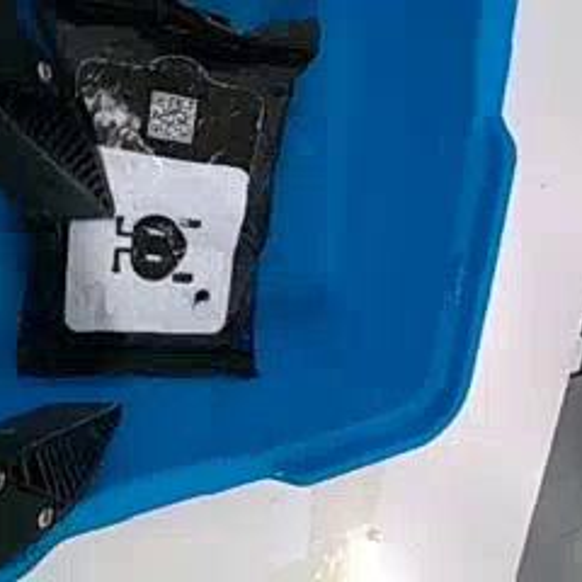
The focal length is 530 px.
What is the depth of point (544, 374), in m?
0.357
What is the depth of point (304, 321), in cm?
24.4
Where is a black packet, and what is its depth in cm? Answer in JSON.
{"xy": [139, 301], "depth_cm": 19.4}
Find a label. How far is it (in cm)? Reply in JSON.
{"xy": [149, 260], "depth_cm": 19.1}
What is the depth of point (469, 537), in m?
0.388
